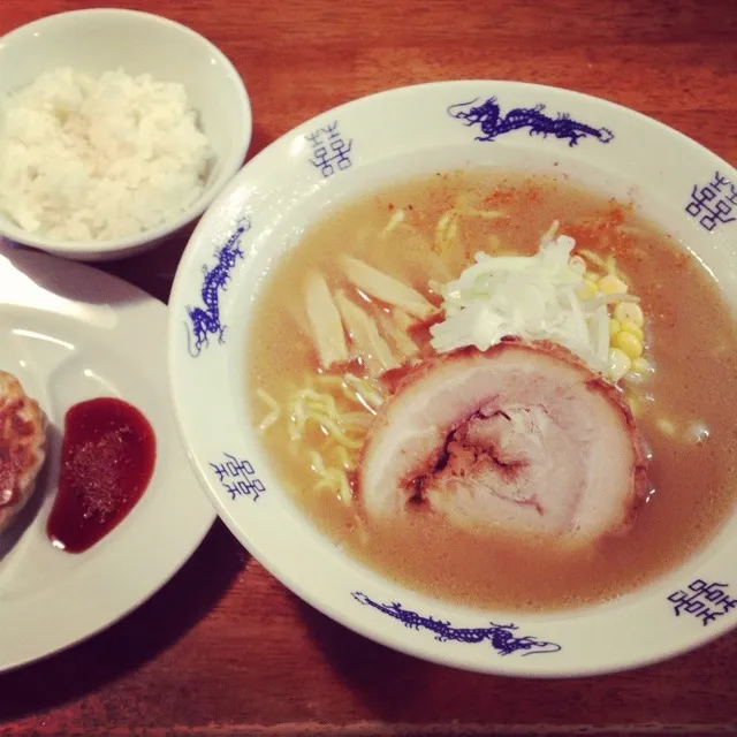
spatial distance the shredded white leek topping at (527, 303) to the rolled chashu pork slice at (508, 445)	51 millimetres.
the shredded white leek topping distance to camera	376 millimetres.
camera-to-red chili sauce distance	398 millimetres.
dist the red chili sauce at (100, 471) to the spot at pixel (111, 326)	59 millimetres.
